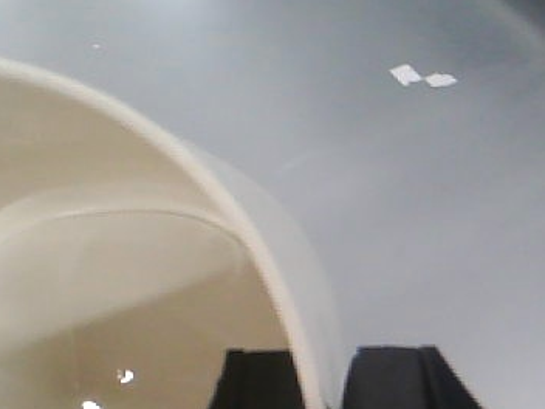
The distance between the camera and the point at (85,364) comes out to 0.21 meters.
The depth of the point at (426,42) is 1.73 meters.
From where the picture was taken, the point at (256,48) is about 1.81 meters away.
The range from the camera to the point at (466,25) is 1.75 meters.
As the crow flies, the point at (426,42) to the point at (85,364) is 1.62 meters.
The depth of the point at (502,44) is 1.69 meters.
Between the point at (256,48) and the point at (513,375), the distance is 1.00 meters.
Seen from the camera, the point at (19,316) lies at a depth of 0.21 meters.
